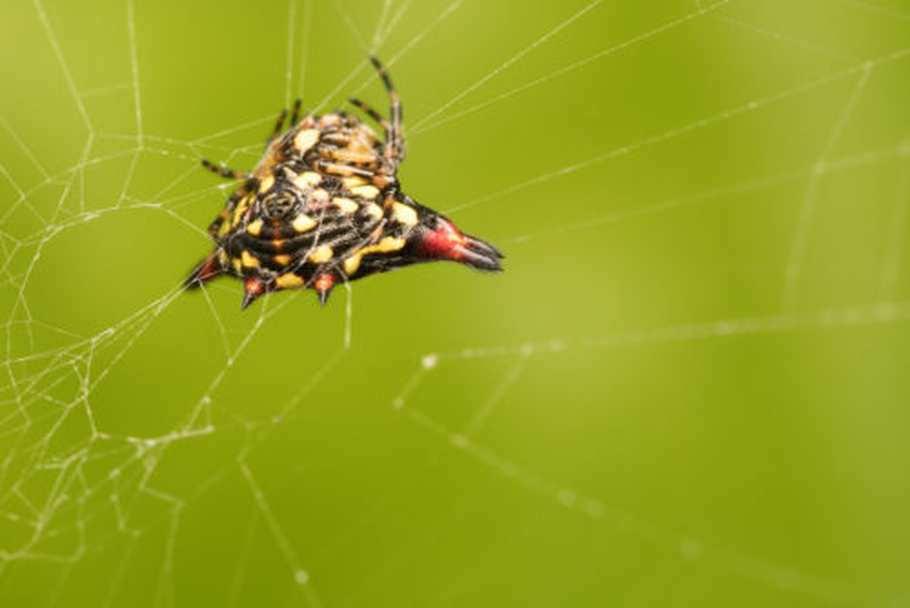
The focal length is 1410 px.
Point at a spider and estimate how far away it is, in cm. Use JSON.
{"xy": [328, 210], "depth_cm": 5.2}
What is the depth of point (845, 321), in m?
0.06
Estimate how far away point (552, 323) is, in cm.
6.1
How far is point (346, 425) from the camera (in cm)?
6.1
